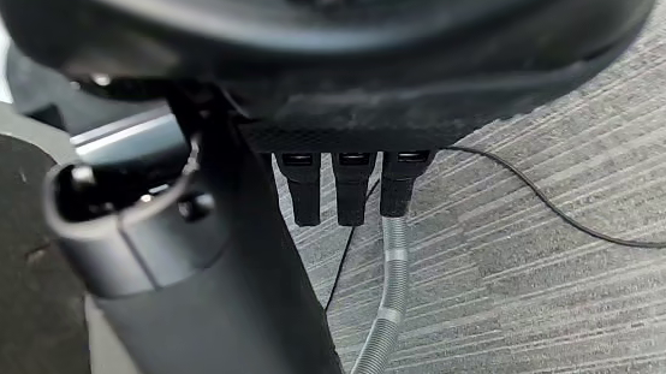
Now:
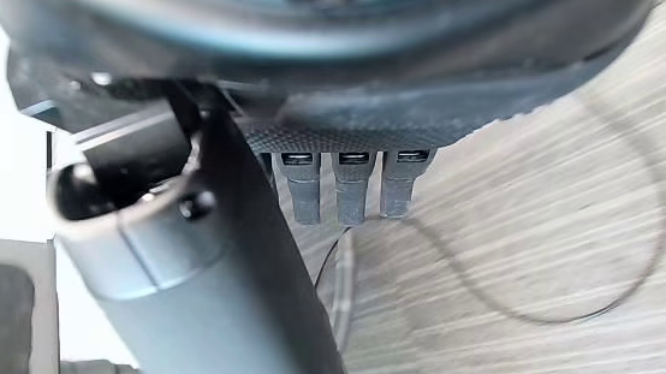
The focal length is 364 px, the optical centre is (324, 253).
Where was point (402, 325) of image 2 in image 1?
[469, 271]
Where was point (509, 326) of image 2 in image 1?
[614, 256]
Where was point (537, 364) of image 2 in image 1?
[654, 295]
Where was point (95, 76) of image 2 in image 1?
on the gripper
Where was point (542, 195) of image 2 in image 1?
[651, 96]
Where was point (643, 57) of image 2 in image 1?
out of view
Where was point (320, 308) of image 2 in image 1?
on the gripper
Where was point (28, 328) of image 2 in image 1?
hidden
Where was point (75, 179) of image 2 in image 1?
on the gripper
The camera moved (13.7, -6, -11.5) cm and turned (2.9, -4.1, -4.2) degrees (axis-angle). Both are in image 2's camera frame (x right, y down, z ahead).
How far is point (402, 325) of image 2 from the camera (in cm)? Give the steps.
Same point in image 1: (469, 271)
Lens distortion: small
Without the rotation = (469, 271) rotated by (-2.9, 4.1, 4.2) degrees = (498, 302)
Parallax in x = 498 − 402 = 96 px
Pixels from centre = 498 − 324 = 174 px
Depth = (focal length × move right − pixels from centre × move ahead) ÷ parallax = (364 × 13.7 − 174 × (-11.5)) ÷ 96 = (4986.8 − (-2001)) ÷ 96 = 6987.8 ÷ 96 = 72.8 cm
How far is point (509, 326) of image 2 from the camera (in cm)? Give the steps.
Same point in image 1: (614, 256)
Lens distortion: small
Without the rotation = (614, 256) rotated by (-2.9, 4.1, 4.2) degrees = (659, 299)
Parallax in x = 659 − 509 = 150 px
Pixels from centre = 659 − 324 = 335 px
Depth = (focal length × move right − pixels from centre × move ahead) ÷ parallax = (364 × 13.7 − 335 × (-11.5)) ÷ 150 = (4986.8 − (-3852.5)) ÷ 150 = 8839.3 ÷ 150 = 58.9 cm
